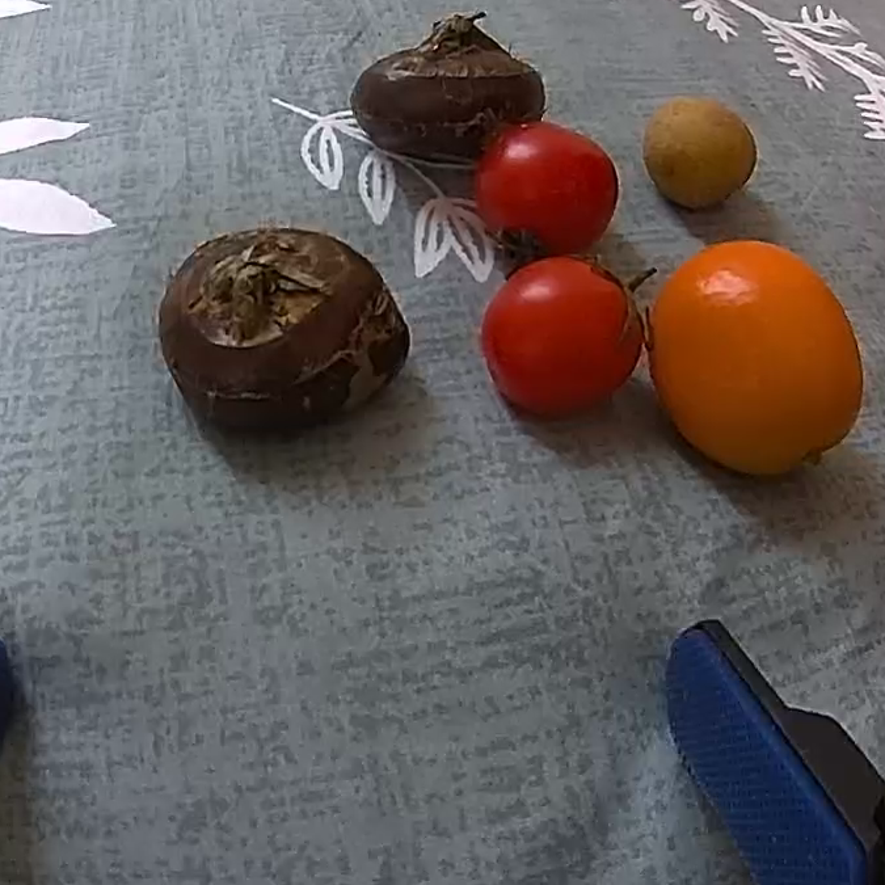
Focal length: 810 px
- If the photo were flipped vertically, which side would the dark wrinkled fruit near <278, 325> be on, left or right?
Options: right | left
- left
- Which side of the dark wrinkled fruit near <278, 325> do I nudge, left or right, so it ends up closer to the middle of the image?
Options: left | right
- left
